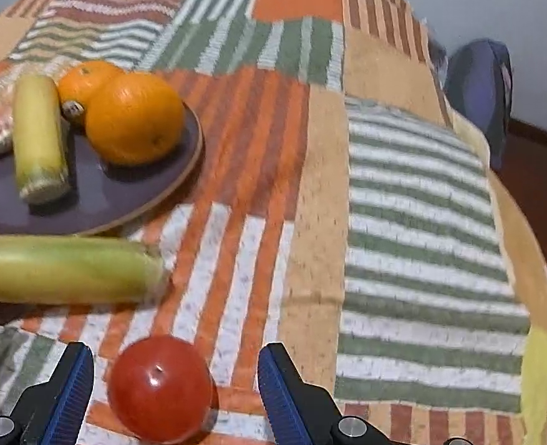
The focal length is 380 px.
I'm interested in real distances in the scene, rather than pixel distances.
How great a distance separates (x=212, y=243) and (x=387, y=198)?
124mm

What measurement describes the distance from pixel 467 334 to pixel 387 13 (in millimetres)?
430

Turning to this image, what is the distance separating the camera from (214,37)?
397mm

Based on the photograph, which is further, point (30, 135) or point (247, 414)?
point (30, 135)

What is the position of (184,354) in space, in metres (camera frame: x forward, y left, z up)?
(0.150, 0.036, -0.055)

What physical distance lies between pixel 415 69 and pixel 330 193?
0.26 m

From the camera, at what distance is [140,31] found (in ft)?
1.34

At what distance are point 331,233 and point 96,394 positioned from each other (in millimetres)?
162

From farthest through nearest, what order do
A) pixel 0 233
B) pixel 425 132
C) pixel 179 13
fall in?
pixel 179 13 → pixel 425 132 → pixel 0 233

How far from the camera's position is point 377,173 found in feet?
0.91

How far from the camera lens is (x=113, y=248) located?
0.18m

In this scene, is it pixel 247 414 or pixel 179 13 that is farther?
pixel 179 13

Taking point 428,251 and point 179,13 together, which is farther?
point 179,13

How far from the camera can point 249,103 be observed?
1.043 feet

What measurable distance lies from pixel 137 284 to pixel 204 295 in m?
0.04

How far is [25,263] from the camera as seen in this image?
0.512ft

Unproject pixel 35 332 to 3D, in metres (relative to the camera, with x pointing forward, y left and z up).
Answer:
(0.169, 0.124, -0.058)

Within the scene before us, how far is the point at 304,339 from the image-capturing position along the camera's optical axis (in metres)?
0.19

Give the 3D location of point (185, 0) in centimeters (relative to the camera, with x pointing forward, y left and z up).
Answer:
(47.5, 10.4, 31.7)

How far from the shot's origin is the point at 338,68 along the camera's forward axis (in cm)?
37.7

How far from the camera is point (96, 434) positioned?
0.15 meters

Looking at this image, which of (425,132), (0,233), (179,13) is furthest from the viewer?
(179,13)

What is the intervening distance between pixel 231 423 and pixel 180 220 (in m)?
0.12
